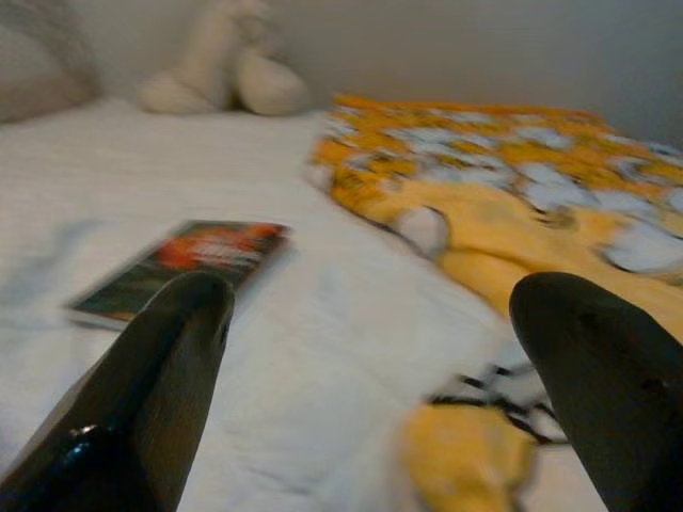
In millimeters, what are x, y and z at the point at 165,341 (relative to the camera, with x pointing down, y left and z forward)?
(14, 28, 68)

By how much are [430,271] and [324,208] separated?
0.675ft

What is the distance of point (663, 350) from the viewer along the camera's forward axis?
0.065m

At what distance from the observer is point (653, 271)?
14.27 inches

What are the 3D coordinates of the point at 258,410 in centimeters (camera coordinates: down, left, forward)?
(10.9, 5.6, 29.8)

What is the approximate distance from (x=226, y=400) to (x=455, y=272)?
0.823 feet

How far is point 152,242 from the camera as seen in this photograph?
492 mm

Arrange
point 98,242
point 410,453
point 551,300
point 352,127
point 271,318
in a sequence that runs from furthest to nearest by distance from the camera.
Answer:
point 352,127
point 98,242
point 271,318
point 410,453
point 551,300

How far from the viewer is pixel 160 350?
0.066 metres

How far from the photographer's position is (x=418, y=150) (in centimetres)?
86.1

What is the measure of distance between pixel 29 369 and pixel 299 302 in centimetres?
21.0

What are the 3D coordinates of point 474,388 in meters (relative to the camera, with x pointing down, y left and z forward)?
(0.088, -0.087, 0.278)

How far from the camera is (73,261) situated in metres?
0.445

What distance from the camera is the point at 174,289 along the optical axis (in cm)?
8.7

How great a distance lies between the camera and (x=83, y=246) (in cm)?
47.9

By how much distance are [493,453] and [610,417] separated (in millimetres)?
199

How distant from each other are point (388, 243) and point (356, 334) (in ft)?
0.547

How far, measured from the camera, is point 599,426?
7.5cm

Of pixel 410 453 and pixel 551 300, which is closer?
pixel 551 300

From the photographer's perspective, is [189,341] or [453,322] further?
[453,322]

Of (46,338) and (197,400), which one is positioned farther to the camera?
(46,338)

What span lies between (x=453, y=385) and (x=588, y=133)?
0.967 m

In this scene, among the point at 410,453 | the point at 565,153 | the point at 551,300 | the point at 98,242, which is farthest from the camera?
the point at 565,153
